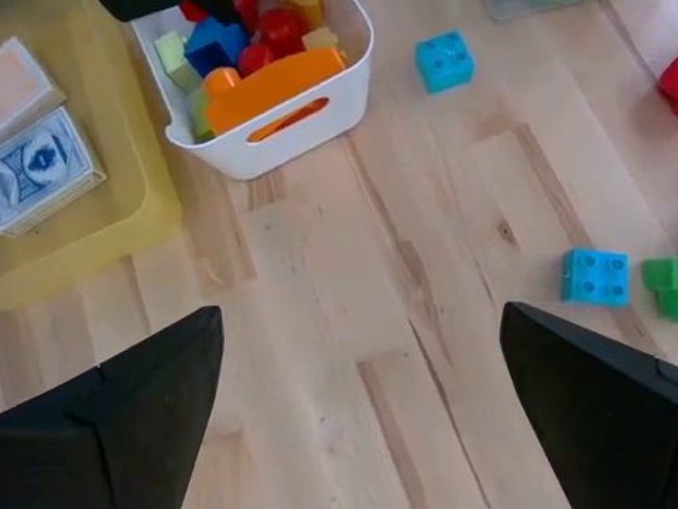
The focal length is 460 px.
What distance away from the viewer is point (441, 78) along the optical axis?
325 millimetres

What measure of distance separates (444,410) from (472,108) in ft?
0.696

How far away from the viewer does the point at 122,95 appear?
12.35 inches

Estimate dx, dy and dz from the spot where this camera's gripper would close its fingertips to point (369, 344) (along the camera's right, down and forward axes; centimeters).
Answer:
(1.2, 4.3, 20.1)

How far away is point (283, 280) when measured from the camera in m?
0.327

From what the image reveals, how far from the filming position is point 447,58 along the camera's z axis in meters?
0.323

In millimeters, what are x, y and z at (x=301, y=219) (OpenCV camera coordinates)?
(-27, -25, 334)

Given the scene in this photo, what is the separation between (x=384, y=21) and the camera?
14.13 inches

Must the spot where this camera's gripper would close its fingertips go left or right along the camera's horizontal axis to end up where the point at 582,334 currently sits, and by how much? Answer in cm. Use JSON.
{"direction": "right", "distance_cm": 3.8}

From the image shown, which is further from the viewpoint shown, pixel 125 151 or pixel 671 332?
pixel 125 151

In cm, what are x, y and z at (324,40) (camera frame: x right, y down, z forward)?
(-1.0, -15.0, 32.1)

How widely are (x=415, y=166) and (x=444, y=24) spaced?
11.8cm

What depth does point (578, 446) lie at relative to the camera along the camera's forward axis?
8.2 cm

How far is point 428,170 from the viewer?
0.330m

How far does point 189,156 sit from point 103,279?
11.4 cm

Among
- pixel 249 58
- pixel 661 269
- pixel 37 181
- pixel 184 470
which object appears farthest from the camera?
pixel 37 181

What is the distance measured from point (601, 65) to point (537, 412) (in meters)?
0.325

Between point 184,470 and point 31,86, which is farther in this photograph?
point 31,86

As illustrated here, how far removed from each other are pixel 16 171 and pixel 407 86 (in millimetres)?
308

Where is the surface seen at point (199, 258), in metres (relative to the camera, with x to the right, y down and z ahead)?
(-0.103, 0.003, 0.338)

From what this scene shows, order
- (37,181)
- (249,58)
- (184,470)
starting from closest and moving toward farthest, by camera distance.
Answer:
(184,470) < (249,58) < (37,181)

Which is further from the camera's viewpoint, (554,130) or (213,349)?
(554,130)

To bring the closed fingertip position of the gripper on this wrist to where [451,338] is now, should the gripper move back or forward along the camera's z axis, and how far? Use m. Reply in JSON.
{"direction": "forward", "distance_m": 0.195}

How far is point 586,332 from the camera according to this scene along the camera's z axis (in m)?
0.088

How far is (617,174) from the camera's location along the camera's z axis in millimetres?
313

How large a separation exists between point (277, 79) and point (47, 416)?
0.257m

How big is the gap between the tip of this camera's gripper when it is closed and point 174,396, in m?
0.048
